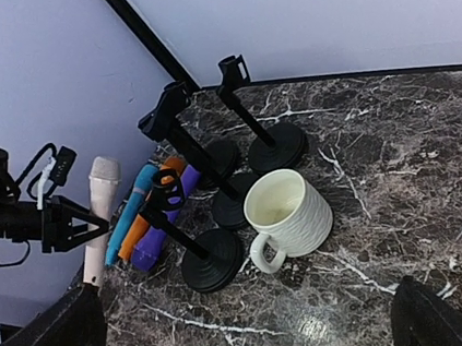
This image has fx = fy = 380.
### Would the left-right distance between the beige microphone and the white mug start shrinking if the beige microphone rolled toward the left of the picture?
A) no
B) yes
A

### Which direction should a lid resting on the beige microphone be shifted in the image to cover the white mug instead, left or right?
A) left
B) right
B

